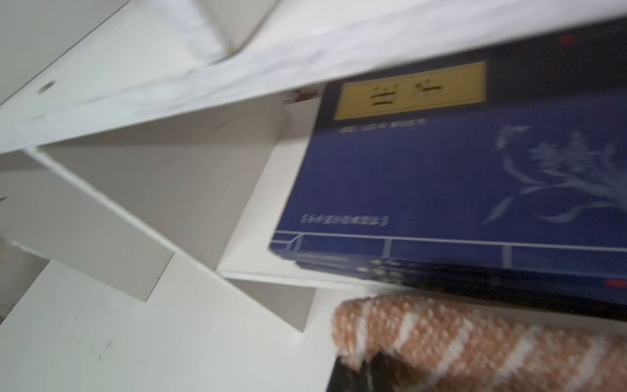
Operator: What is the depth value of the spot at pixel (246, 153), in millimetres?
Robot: around 257 millimetres
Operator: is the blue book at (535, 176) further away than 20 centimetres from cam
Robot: no
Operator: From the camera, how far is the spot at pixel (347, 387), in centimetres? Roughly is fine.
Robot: around 8 centimetres
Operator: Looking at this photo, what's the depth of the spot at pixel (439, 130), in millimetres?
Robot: around 164 millimetres
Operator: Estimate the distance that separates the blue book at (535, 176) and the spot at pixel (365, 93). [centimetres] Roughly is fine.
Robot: around 12 centimetres
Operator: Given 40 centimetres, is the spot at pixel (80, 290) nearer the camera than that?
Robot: no
